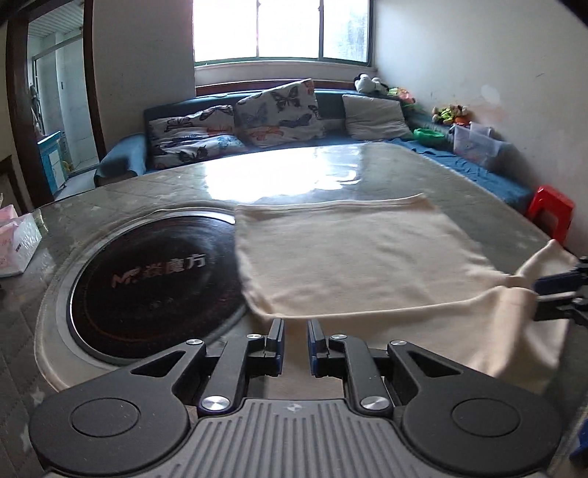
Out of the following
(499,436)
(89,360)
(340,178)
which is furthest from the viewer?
(340,178)

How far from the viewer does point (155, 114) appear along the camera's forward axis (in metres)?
1.53

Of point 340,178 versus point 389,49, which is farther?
point 389,49

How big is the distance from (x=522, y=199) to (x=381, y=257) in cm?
169.9

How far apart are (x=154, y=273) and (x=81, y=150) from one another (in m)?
4.20

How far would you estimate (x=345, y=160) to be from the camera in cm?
52.2

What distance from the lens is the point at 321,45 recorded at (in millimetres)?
2308

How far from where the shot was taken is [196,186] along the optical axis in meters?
0.42

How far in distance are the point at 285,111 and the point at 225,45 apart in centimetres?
124.7

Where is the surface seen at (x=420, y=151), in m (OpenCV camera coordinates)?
(0.891, -0.779, 1.721)

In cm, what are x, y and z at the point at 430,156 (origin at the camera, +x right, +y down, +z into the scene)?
(93.0, -71.9, 164.8)

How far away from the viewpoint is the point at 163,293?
0.24 meters

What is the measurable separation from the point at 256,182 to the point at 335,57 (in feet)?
9.88

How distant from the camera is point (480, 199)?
1.368 feet

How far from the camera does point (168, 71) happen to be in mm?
1469

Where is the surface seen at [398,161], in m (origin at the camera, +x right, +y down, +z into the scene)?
(0.222, -0.214, 0.543)

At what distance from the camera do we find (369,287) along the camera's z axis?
0.24m

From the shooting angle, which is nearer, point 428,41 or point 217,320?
point 217,320

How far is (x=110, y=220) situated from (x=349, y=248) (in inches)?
13.79

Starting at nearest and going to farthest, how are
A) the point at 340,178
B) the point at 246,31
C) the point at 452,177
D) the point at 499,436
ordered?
the point at 499,436
the point at 340,178
the point at 452,177
the point at 246,31

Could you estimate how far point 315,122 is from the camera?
1.88 metres

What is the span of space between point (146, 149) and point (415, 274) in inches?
70.13

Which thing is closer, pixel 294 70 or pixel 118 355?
pixel 118 355
